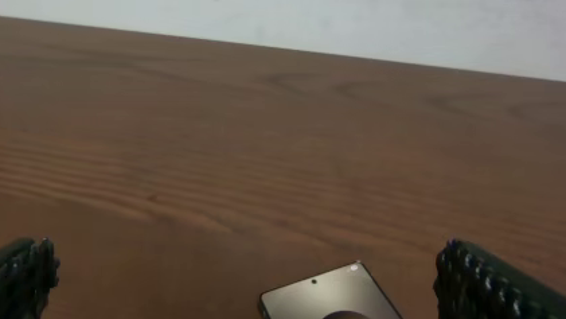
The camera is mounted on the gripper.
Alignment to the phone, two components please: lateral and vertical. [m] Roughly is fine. right: 0.05, down: 0.15
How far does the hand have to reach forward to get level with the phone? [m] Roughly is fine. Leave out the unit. 0.11
